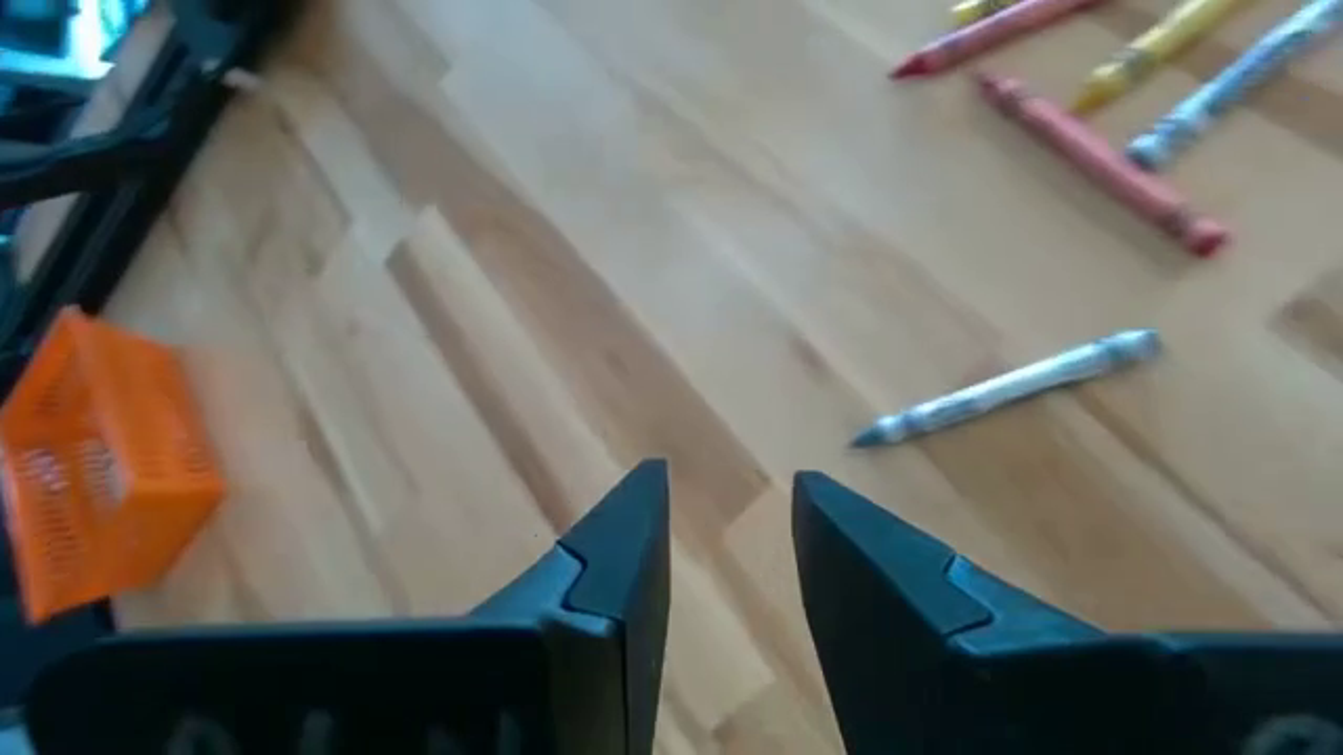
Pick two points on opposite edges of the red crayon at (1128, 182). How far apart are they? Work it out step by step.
Physical span ≈ 8.9 cm
Edges: (981, 74), (1218, 247)
Span in pixels = √((1218 − 981)² + (247 − 74)²) = 293 px
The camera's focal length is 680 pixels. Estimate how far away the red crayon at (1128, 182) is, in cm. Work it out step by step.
Distance = focal length × physical span ÷ span in pixels = 680 × 8.9 ÷ 293 = 20.7 cm
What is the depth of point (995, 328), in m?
0.215
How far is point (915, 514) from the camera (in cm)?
21.9
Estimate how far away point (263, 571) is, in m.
0.377
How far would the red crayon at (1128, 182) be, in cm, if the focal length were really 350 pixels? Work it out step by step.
Distance = focal length × physical span ÷ span in pixels = 350 × 8.9 ÷ 293 = 10.6 cm
